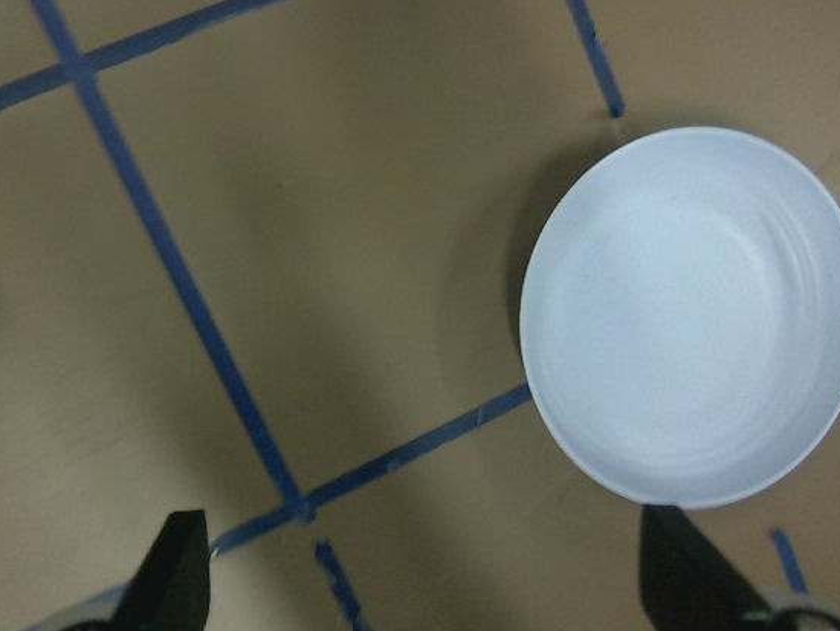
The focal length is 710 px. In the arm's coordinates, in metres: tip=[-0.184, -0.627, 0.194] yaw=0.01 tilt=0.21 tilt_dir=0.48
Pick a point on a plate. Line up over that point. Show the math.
Plate: at (683, 317)
Going straight down, the gripper lands at: (315, 379)
Error right in the image ≈ 0.203 m
Error up in the image ≈ 0.024 m
Image right, in the arm's axes = (cos(yaw), sin(yaw)) = (cos(0.01), sin(0.01)) = (1.000, 0.010)
Image up, in the arm's axes = (-sin(yaw), cos(yaw)) = (-0.010, 1.000)
Move = error right * image right + error up * image up = 0.203 * (1.000, 0.010) + 0.024 * (-0.010, 1.000) = (0.203, 0.026) m
Target = tip + move = (-0.184, -0.627) + (0.203, 0.026) = (0.019, -0.601) m
Distance to move = sqrt(0.203^2 + 0.026^2) = 0.205 m
Lined up already (within 0.02 m)? 0.205 >= 0.02, so no
